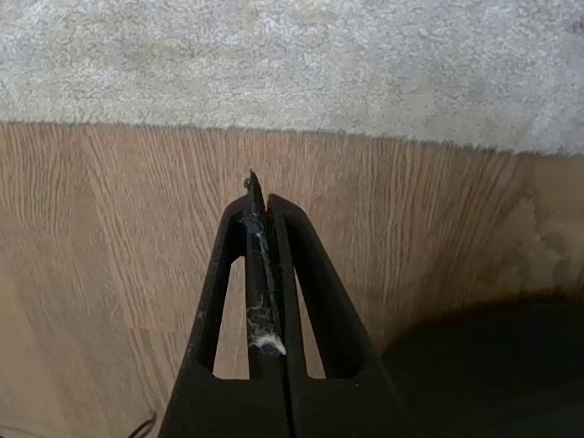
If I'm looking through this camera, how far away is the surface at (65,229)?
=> 50.2 centimetres.
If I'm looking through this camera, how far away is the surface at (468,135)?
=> 44.5 centimetres.
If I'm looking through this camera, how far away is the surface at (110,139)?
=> 44.8 centimetres.
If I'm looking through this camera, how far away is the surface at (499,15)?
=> 38.9 centimetres.
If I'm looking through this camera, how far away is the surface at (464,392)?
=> 44.6 centimetres.
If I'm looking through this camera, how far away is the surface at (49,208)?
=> 48.8 centimetres.
